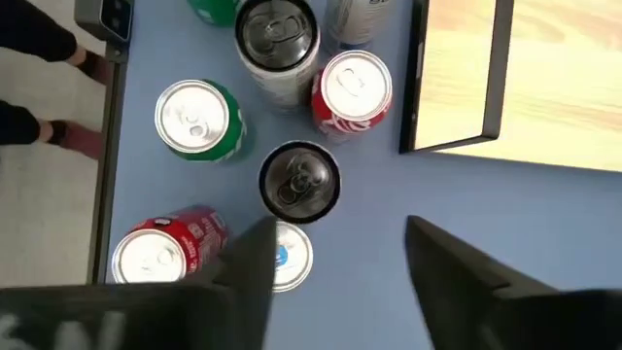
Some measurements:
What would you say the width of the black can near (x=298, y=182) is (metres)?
0.052 m.
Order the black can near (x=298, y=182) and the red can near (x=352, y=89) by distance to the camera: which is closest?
The black can.
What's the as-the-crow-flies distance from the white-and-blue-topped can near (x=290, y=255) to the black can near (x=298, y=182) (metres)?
0.052 m.
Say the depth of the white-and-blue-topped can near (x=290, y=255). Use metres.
0.213 m.
